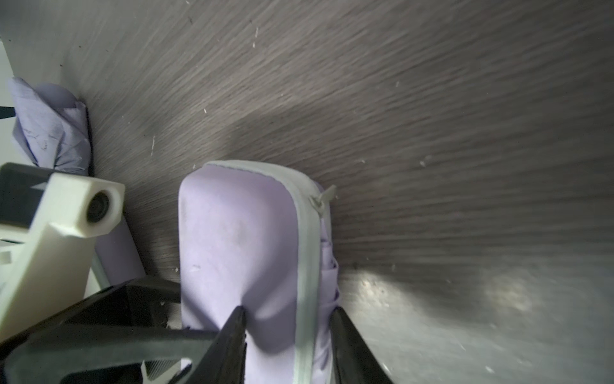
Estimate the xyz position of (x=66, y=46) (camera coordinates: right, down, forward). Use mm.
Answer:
(-280, -169, 262)

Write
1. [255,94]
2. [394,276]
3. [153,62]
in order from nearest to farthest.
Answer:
[394,276] < [255,94] < [153,62]

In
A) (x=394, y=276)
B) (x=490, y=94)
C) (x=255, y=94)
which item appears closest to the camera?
(x=490, y=94)

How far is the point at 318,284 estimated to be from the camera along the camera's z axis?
0.09 meters

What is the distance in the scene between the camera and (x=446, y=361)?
0.10 m

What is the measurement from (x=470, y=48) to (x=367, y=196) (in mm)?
61

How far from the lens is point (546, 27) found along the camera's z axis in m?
0.06

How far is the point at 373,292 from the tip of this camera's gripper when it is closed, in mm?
42

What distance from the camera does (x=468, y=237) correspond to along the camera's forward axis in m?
0.08

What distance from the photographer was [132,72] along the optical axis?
0.19m

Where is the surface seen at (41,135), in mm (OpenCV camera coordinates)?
(-281, -60, 236)

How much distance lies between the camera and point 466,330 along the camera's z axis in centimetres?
9.0

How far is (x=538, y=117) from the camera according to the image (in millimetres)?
68

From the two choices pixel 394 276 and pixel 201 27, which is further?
pixel 201 27

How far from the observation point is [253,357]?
0.303 feet

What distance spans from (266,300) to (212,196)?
0.05 m

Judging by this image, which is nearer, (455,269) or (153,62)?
(455,269)

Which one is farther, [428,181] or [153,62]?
[153,62]

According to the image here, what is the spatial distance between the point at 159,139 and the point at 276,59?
0.13 m

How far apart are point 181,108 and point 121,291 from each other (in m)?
0.13

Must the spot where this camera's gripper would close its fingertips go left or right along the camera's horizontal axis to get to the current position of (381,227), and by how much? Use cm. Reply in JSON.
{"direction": "right", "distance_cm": 4.0}

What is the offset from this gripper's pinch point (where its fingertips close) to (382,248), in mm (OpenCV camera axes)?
(41, -26, 8)

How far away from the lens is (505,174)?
0.244 ft

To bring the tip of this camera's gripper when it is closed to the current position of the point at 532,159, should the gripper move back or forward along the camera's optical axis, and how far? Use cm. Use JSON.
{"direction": "back", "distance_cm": 2.5}

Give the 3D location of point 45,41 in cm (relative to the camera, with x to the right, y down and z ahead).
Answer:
(-35.0, -20.0, 30.0)

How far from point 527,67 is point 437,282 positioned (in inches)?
3.05

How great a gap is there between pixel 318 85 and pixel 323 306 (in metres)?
0.09
